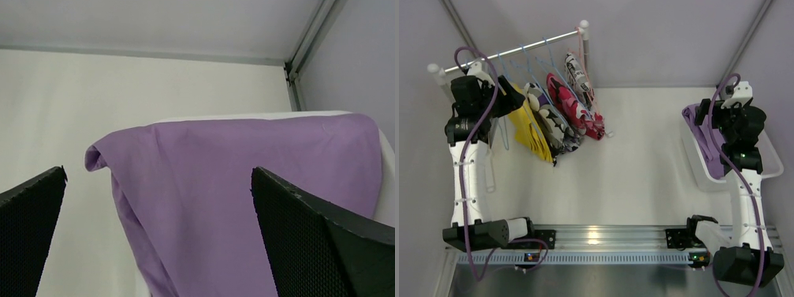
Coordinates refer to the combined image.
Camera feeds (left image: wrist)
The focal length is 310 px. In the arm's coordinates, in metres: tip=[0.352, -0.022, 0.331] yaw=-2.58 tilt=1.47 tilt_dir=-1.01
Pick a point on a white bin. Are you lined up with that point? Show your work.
White bin: pixel (393, 182)
Going straight down, the gripper lands at: (154, 229)
Gap right in the picture: about 0.245 m
Gap up in the picture: about 0.065 m
Picture right, in the arm's axes = (cos(yaw), sin(yaw)) = (cos(-2.58), sin(-2.58)) = (-0.846, -0.533)
Picture up, in the arm's axes = (-sin(yaw), cos(yaw)) = (0.533, -0.846)
Move = gap right * picture right + gap up * picture up = 0.245 * (-0.846, -0.533) + 0.065 * (0.533, -0.846) = (-0.173, -0.186) m
Goal = tip + move = (0.352, -0.022) + (-0.173, -0.186) = (0.179, -0.208) m
Distance to move = sqrt((-0.173)^2 + (-0.186)^2) = 0.254 m
Lined up (within 0.02 m)? 0.254 >= 0.02, so no
